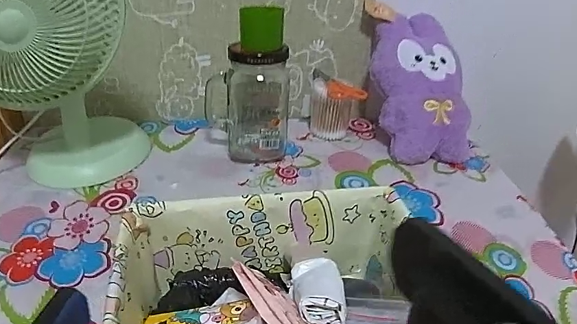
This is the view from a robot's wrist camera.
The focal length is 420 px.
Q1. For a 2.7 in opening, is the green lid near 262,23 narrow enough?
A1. yes

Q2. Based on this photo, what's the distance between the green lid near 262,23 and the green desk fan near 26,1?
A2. 9.9 in

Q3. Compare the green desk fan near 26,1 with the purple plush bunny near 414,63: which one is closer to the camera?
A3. the green desk fan

